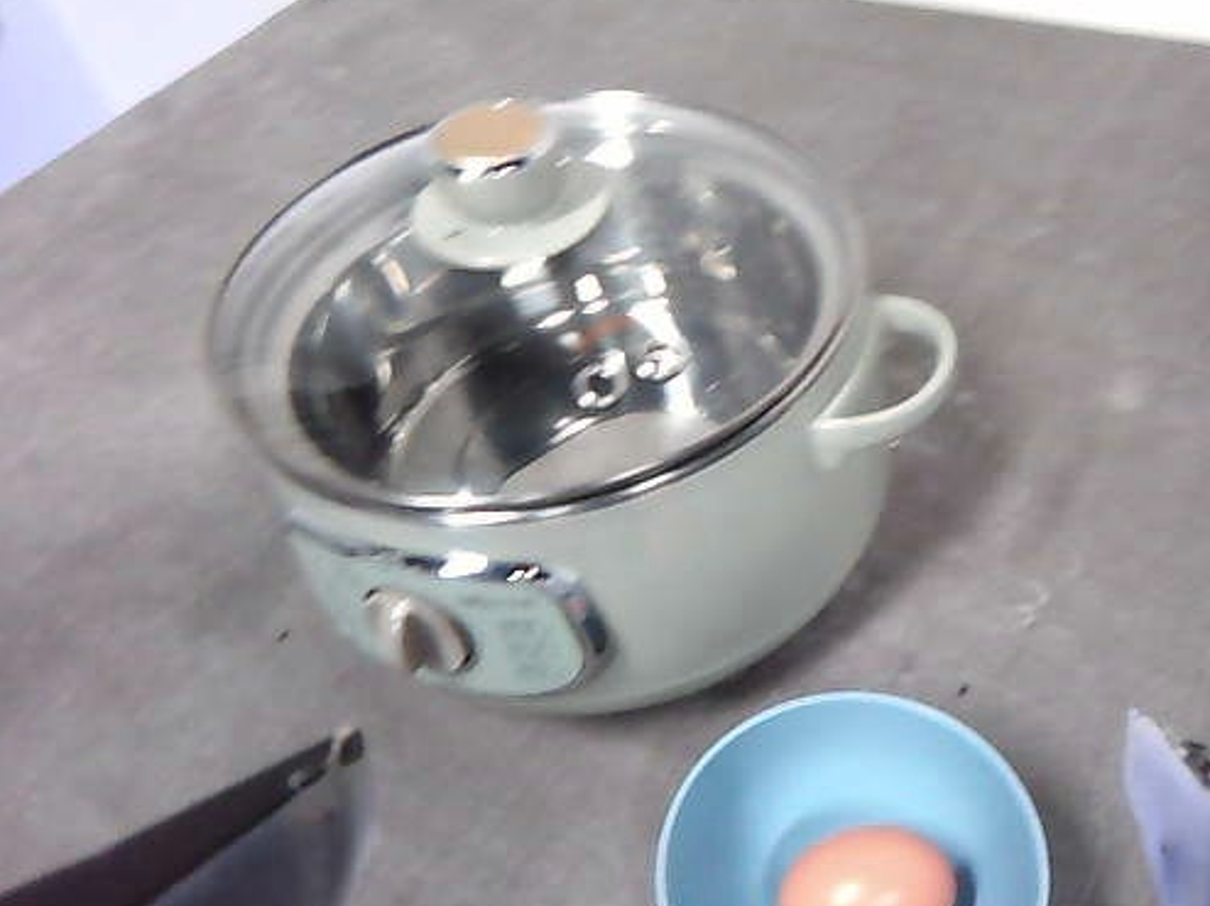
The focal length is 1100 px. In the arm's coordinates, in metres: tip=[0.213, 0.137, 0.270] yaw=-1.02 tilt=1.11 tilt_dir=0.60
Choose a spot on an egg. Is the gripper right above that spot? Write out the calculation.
Egg: pixel (868, 897)
Where the gripper would land: below the image
Gap right in the image ≈ 0.017 m
Gap up in the image ≈ 0.086 m
Image right, in the arm's axes = (cos(yaw), sin(yaw)) = (cos(-1.02), sin(-1.02)) = (0.523, -0.852)
Image up, in the arm's axes = (-sin(yaw), cos(yaw)) = (0.852, 0.523)
Move = gap right × image right + gap up × image up = 0.017 × (0.523, -0.852) + 0.086 × (0.852, 0.523) = (0.082, 0.030) m
Target = tip + move = (0.213, 0.137) + (0.082, 0.030) = (0.295, 0.167) m
Distance to move = √(0.082² + 0.030²) = 0.087 m
Lined up (within 0.02 m)? 0.087 ≥ 0.02, so no
